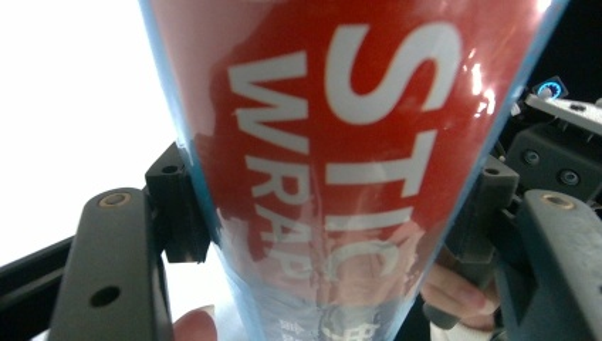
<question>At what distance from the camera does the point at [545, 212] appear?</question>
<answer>70 millimeters</answer>
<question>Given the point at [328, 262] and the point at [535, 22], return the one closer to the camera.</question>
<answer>the point at [535, 22]</answer>
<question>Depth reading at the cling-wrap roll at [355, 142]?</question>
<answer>54 millimeters</answer>
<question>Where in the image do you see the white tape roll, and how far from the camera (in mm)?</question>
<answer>white tape roll not found</answer>
